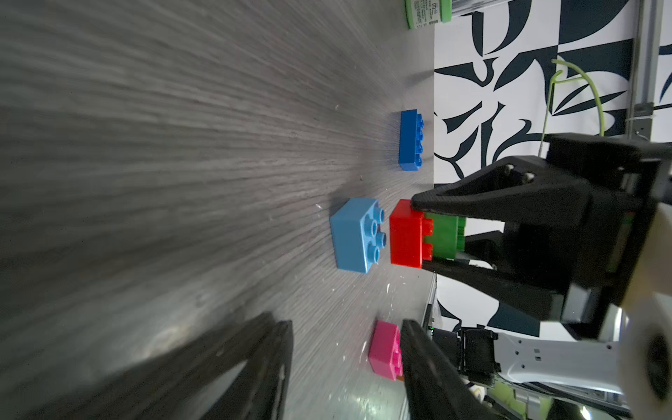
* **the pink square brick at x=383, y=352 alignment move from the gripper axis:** right by 3.5 centimetres; down by 10.0 centimetres
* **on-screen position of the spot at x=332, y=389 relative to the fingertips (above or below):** below
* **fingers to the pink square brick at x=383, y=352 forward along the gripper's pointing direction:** 5.7 centimetres
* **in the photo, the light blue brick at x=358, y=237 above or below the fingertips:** above
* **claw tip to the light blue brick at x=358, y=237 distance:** 4.6 centimetres
